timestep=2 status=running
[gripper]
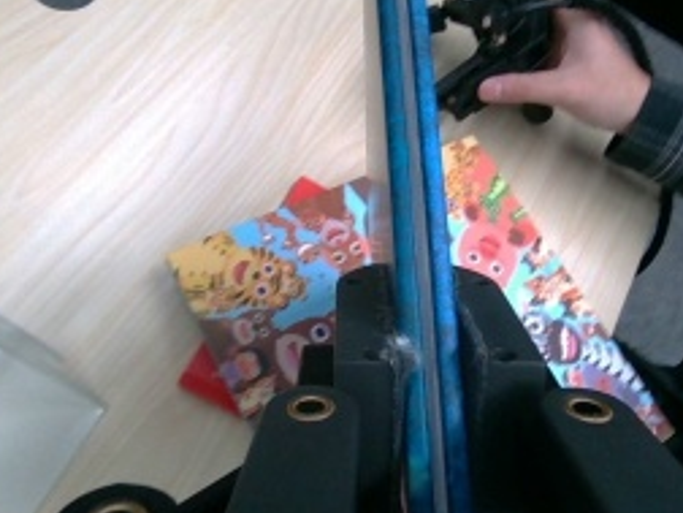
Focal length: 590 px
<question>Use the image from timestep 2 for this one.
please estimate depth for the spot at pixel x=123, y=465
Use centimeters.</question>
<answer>35.4 cm</answer>
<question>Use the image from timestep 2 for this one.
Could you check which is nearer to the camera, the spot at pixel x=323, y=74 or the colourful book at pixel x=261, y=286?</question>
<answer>the colourful book at pixel x=261, y=286</answer>
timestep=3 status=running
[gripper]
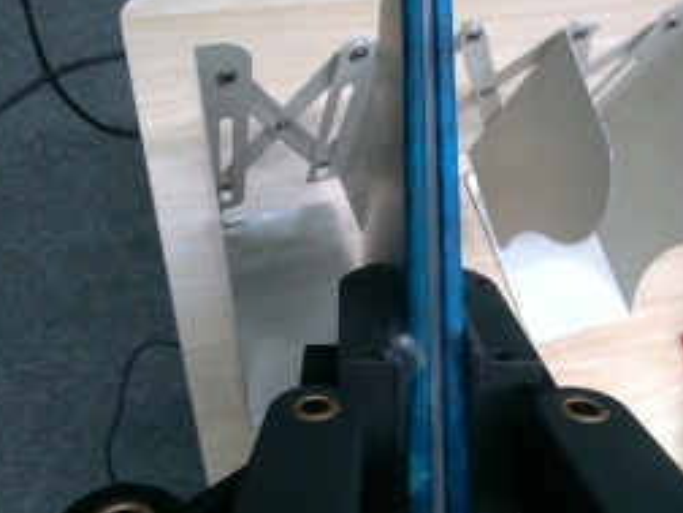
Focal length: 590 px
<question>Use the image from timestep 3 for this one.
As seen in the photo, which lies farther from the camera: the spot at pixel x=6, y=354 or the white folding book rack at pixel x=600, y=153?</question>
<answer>the spot at pixel x=6, y=354</answer>
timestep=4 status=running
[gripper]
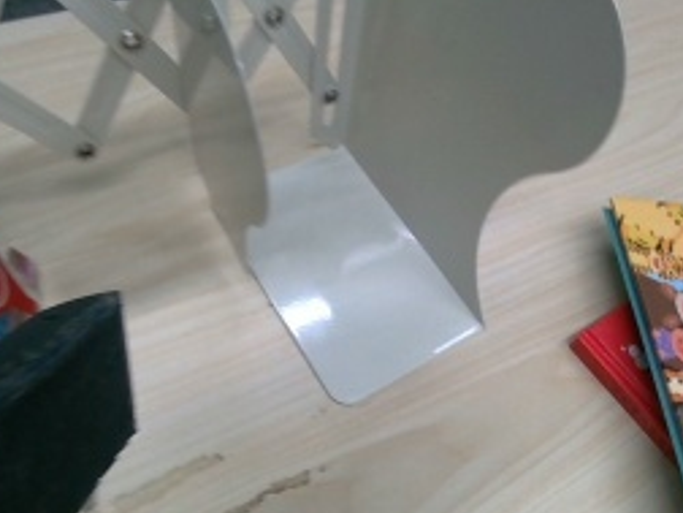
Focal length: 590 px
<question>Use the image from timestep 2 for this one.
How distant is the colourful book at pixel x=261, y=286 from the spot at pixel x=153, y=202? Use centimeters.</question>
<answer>10.7 cm</answer>
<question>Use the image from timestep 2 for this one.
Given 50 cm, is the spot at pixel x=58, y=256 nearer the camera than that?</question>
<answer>yes</answer>
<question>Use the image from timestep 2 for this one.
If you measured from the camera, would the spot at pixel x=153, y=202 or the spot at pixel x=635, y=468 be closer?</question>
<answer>the spot at pixel x=635, y=468</answer>
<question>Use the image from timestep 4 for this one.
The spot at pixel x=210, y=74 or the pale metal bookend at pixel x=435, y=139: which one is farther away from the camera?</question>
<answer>the pale metal bookend at pixel x=435, y=139</answer>
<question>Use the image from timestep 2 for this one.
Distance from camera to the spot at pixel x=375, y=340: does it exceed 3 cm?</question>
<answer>yes</answer>
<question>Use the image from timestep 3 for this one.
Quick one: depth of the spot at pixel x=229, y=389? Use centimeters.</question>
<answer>35.8 cm</answer>
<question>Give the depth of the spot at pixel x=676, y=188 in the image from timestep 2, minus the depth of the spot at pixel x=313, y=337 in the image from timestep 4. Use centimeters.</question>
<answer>18.0 cm</answer>
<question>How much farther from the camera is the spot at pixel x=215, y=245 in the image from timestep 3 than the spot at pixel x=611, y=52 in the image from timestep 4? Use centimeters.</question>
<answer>21.4 cm</answer>
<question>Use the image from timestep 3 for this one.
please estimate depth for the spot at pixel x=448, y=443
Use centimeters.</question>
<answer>7.6 cm</answer>
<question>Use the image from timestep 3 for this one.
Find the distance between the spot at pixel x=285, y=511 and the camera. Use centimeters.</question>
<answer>5.4 cm</answer>
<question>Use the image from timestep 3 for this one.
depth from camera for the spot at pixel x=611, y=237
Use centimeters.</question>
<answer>42.4 cm</answer>
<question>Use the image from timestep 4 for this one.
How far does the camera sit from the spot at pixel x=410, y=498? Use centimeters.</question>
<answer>24.4 cm</answer>
